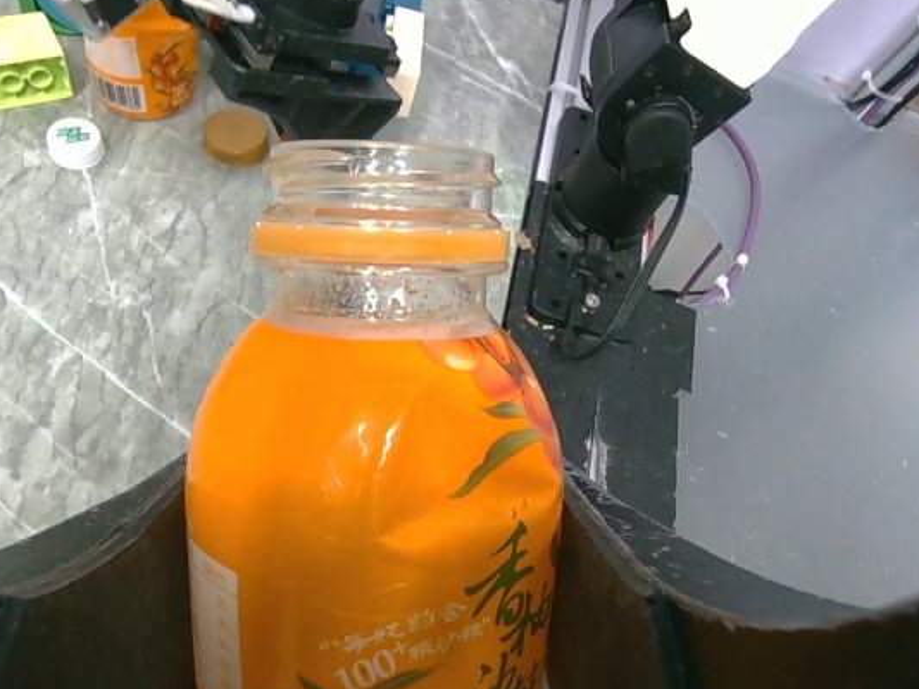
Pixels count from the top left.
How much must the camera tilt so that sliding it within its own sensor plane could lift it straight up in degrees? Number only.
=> 55
